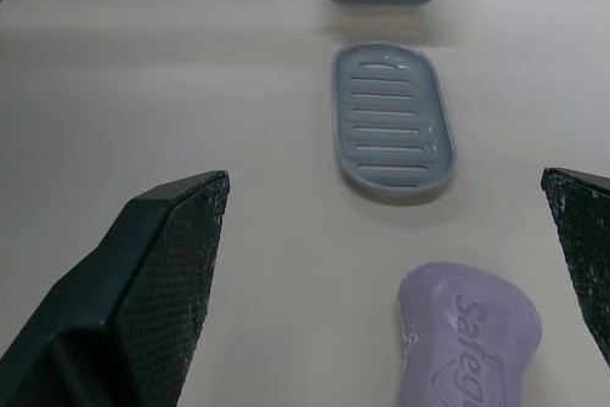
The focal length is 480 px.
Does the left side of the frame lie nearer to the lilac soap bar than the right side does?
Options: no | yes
no
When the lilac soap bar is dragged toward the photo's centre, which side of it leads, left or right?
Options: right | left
left
